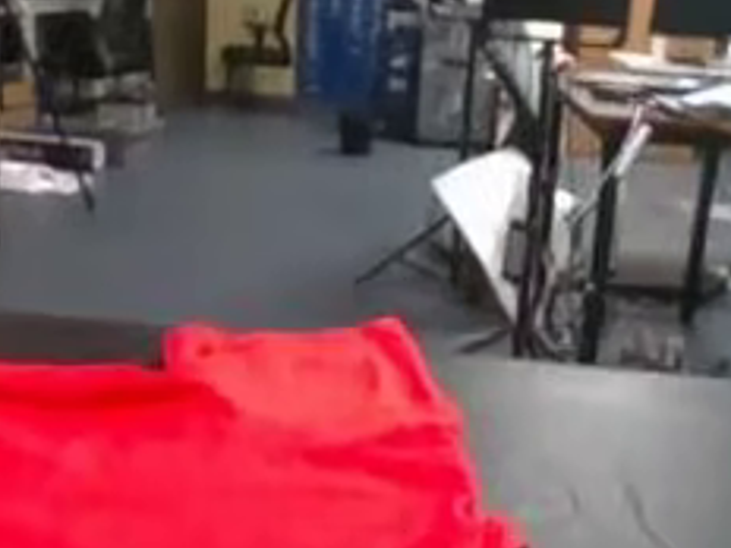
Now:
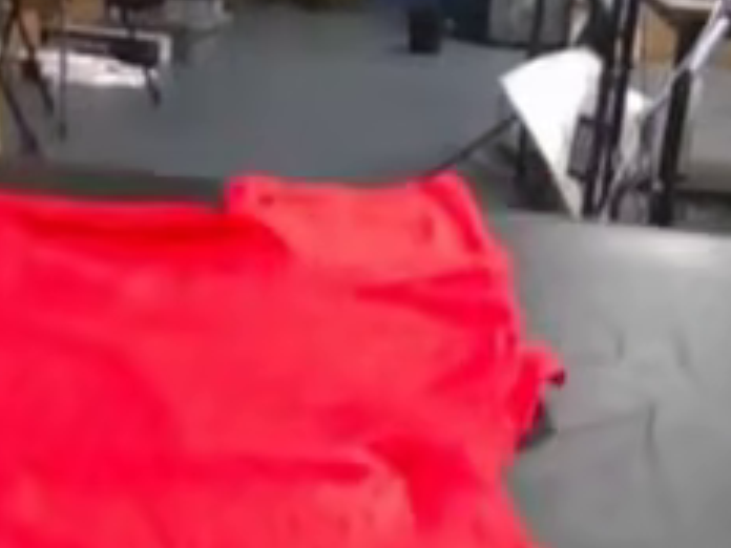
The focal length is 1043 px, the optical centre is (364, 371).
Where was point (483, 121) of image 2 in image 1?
[416, 222]
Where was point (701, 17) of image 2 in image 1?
[623, 123]
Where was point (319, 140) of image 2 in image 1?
[254, 242]
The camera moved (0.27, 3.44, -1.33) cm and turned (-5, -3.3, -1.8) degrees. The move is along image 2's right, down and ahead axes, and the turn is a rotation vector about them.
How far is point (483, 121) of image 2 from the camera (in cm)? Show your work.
Same point in image 1: (416, 222)
Lens distortion: small
With the camera's turn undone = (416, 222) rotated by (5, 3.3, 1.8) degrees = (484, 129)
Disparity in y = 129 − 121 = 8 px, too small to triangulate
Estimated depth ≈ 435.9 cm
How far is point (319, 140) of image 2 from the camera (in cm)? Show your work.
Same point in image 1: (254, 242)
Lens distortion: small
With the camera's turn undone = (254, 242) rotated by (5, 3.3, 1.8) degrees = (319, 147)
Disparity in y = 147 − 140 = 7 px, too small to triangulate
Estimated depth ≈ 393.5 cm
